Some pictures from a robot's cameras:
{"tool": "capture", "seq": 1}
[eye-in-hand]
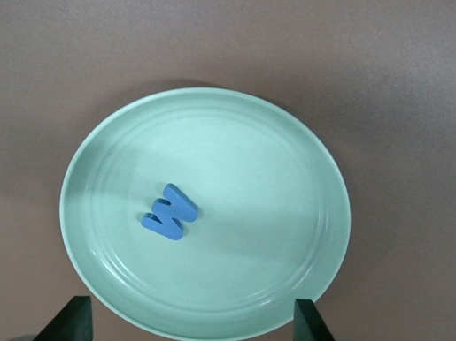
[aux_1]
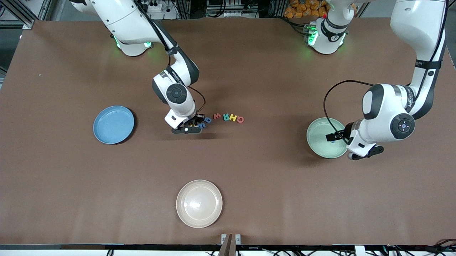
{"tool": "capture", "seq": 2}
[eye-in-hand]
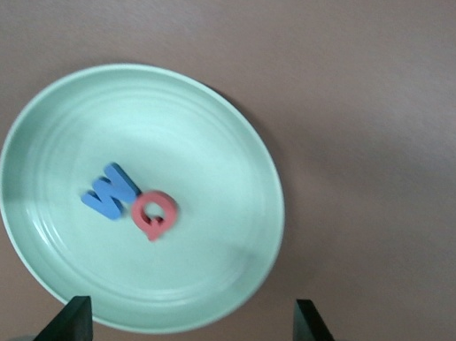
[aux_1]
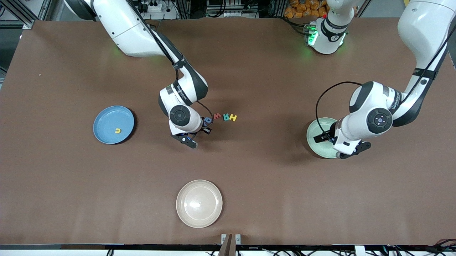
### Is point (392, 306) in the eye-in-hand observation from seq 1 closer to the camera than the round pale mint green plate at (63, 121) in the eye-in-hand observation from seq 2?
No

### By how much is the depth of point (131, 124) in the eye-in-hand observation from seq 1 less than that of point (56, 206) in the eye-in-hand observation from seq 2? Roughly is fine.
0.03 meters

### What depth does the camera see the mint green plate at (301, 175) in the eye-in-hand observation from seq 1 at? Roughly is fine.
Around 0.24 meters

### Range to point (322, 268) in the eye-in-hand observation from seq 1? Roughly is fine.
Around 0.25 meters

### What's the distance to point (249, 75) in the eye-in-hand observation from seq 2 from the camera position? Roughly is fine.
Around 0.23 meters

